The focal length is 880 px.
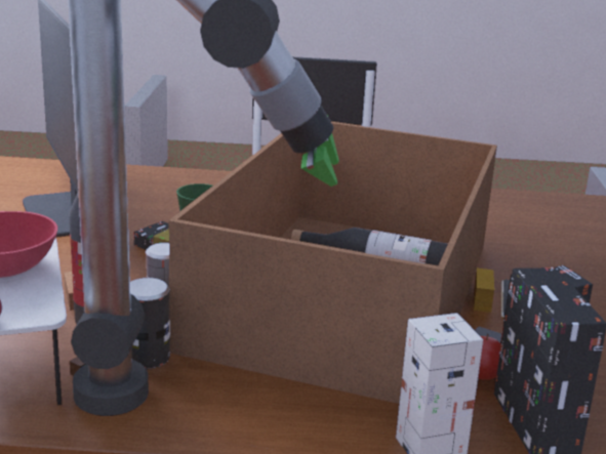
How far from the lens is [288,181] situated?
176.4cm

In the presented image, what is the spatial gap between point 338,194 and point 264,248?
609 mm

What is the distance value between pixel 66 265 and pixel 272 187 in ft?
1.326

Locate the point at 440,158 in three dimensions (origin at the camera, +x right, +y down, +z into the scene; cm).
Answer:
(27.1, -13.5, 172.9)

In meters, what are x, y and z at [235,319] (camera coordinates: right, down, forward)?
(-0.099, 0.135, 1.299)

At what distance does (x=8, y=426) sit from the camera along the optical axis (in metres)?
1.175

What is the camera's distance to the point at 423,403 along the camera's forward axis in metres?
1.093

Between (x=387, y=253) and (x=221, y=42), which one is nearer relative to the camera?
(x=221, y=42)

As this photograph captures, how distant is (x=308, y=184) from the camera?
1842mm

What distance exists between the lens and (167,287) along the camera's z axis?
1298mm

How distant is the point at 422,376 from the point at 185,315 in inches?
15.92

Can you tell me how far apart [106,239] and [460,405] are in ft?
1.620

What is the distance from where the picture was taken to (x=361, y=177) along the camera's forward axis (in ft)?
5.898

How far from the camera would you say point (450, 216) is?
1.767 meters

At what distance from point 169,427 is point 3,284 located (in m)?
0.309

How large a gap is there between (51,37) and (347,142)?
2.067ft

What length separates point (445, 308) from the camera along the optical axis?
1268mm

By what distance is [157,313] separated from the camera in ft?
4.198

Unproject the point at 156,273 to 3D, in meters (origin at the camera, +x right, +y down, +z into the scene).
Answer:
(-0.227, 0.071, 1.375)
